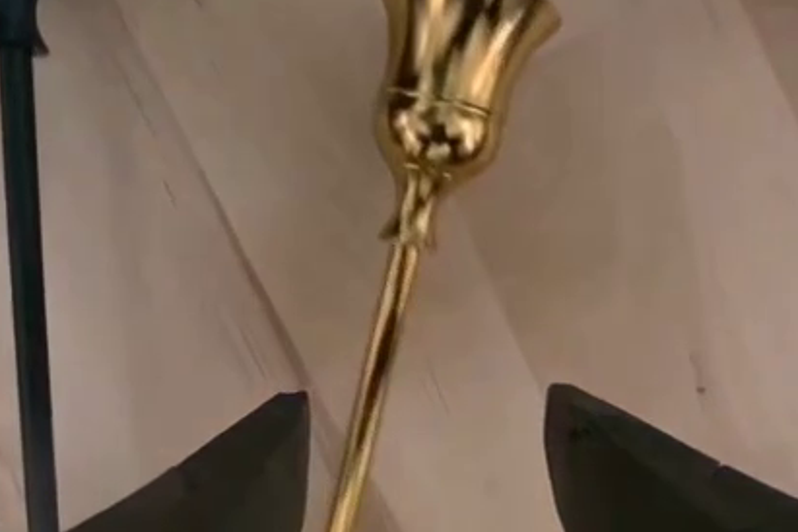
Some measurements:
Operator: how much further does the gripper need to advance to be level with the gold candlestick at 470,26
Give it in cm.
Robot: 1.9
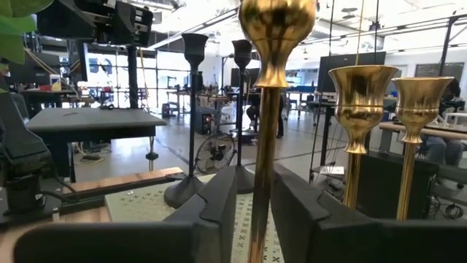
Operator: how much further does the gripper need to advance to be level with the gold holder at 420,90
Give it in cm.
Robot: 5.7
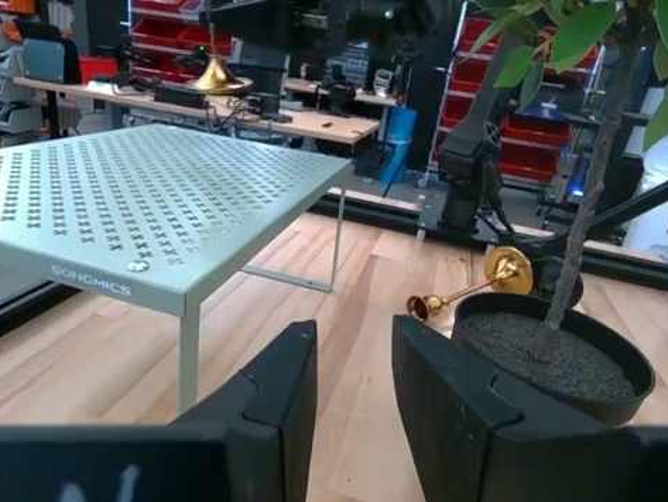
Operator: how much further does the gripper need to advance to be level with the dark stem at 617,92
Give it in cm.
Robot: 15.5
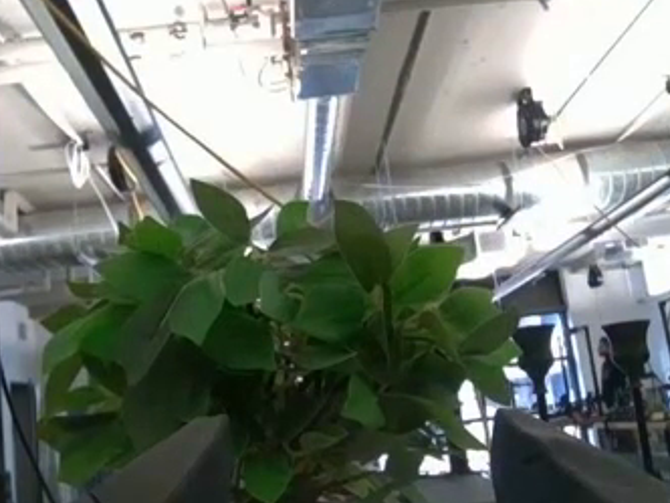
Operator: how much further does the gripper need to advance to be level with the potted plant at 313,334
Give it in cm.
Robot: 16.0
